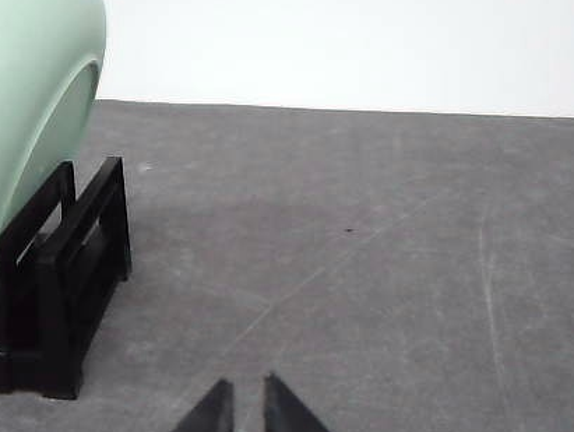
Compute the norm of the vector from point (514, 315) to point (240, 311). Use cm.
That's roughly 16.1cm.

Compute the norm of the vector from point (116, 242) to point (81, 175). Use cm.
That's roughly 17.3cm.

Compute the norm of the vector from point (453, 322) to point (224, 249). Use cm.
That's roughly 15.5cm.

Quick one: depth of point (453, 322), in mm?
Looks like 367mm.

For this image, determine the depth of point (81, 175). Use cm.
Maybe 52.1cm.

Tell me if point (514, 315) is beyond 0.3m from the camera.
yes

